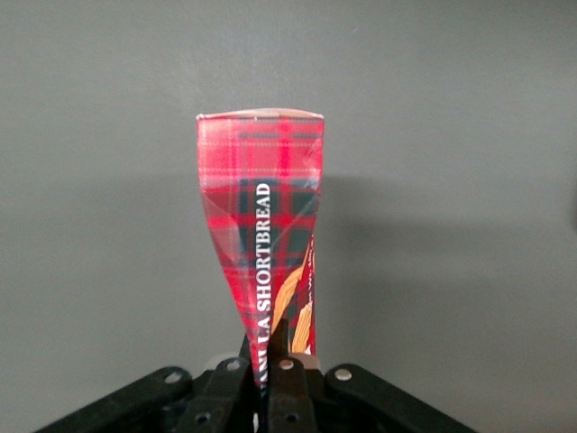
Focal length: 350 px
**Tell me the distance between the camera and pixel (491, 341). A rough figure will do. Write numbers in words.**
thirty-seven centimetres

**How far away does the red cookie box near (262, 253) sit from the point where this was shot? A rough figure will do. Write numbers in words.**
twelve centimetres

**How far from the red cookie box near (262, 253) is pixel (265, 373)? A rough figure will do. Write numbers in words.**
four centimetres

**For this image, is the camera closer to pixel (265, 373) or not, when compared with pixel (525, 415)? Reply YES or NO.**
YES

**Check whether the distance from the camera to pixel (94, 116) exceeds 27 centimetres. Reply YES or NO.**
YES

**how far apart pixel (491, 341) and pixel (421, 158)
A rough figure will do. Write numbers in words.**
twenty-one centimetres

**What distance is pixel (128, 293) from the camera at? A rough figure will do. Write numbers in words.**
thirty-eight centimetres

**Along the viewing direction, how far away is pixel (421, 158)? A rough figure will do. Write numbers in words.**
thirty-four centimetres

